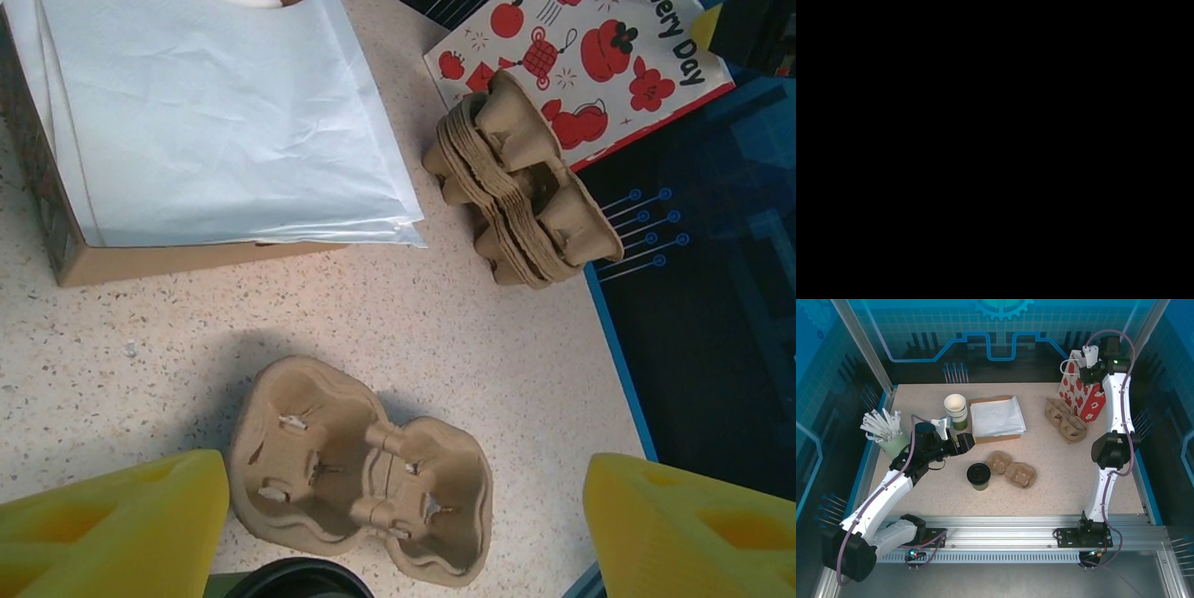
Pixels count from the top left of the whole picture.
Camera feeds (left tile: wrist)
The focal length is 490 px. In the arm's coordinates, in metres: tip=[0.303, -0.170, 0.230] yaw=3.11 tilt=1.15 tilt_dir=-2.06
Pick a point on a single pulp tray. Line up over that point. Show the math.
Single pulp tray: at (361, 468)
Going straight down, the gripper lands at: (96, 518)
Error right in the image ≈ 0.133 m
Error up in the image ≈ 0.034 m
Image right, in the arm's axes = (cos(yaw), sin(yaw)) = (cos(3.11), sin(3.11)) = (-1.000, 0.032)
Image up, in the arm's axes = (-sin(yaw), cos(yaw)) = (-0.032, -1.000)
Move = error right * image right + error up * image up = 0.133 * (-1.000, 0.032) + 0.034 * (-0.032, -1.000) = (-0.134, -0.030) m
New position = tip + move = (0.303, -0.170) + (-0.134, -0.030) = (0.169, -0.200) m
Distance to move = sqrt((-0.134)^2 + (-0.030)^2) = 0.137 m
Lined up to begin with (within 0.02 m)? 0.137 >= 0.02, so no
